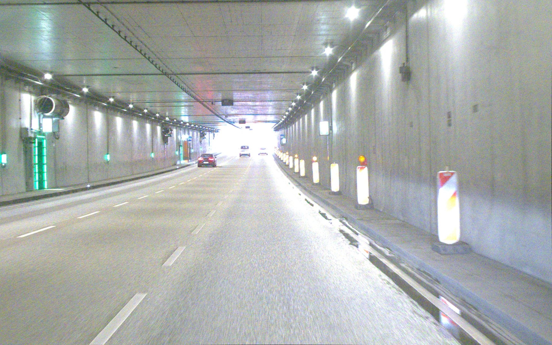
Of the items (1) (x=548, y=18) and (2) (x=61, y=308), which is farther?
(1) (x=548, y=18)

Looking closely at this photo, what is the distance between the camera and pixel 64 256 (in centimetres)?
1503

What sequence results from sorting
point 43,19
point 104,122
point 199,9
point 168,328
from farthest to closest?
point 104,122 > point 43,19 > point 199,9 > point 168,328

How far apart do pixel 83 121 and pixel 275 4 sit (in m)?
29.0

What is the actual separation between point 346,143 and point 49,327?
3134 centimetres

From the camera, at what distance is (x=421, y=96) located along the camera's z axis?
1997cm

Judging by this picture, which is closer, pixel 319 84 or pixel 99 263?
pixel 99 263

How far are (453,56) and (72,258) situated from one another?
7.00 metres

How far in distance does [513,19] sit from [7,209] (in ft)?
59.1

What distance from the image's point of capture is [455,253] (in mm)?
14212

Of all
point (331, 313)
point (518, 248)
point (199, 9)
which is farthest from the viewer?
point (199, 9)

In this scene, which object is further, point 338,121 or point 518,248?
point 338,121

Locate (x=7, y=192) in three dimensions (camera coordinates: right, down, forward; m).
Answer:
(-9.60, 0.84, 35.46)

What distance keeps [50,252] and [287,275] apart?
438 cm

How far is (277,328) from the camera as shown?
8.97 m

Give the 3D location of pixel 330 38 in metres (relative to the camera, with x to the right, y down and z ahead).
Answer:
(1.70, -3.92, 29.94)

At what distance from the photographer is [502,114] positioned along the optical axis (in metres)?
12.9

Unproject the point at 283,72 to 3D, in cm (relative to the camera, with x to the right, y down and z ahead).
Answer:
(41, -406, 4177)

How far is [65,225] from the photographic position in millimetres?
21804

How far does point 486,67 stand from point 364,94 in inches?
712

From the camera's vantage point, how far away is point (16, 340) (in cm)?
820

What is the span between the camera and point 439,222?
17.4 meters

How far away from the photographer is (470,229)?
14696 millimetres
